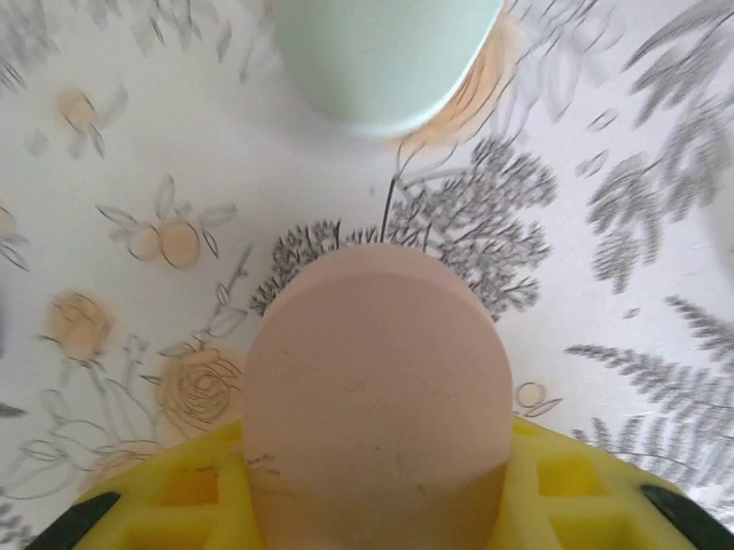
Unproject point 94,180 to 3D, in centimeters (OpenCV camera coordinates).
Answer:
(-7.4, -2.5, 11.8)

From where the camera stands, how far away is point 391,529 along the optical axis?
0.066 m

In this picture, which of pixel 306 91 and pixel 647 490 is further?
pixel 306 91

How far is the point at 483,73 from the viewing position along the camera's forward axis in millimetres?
108

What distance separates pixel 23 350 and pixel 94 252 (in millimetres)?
37

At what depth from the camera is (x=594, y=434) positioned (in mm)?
121

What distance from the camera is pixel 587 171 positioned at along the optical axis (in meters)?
0.110

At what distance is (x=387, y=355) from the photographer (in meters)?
0.062

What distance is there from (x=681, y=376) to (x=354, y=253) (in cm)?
10.0

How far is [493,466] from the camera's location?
2.55 inches

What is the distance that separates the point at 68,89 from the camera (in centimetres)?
11.4

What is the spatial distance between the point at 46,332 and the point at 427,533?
11.9 centimetres

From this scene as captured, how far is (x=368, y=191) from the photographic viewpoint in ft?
0.374

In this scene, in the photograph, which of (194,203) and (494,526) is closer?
(494,526)

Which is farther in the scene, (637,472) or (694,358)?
(694,358)

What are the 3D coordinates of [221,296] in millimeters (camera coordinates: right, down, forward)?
(-40, 6, 121)

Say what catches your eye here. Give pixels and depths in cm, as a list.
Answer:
- peach-pink charging case [379,379]: 6.3 cm

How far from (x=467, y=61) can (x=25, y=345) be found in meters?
0.139
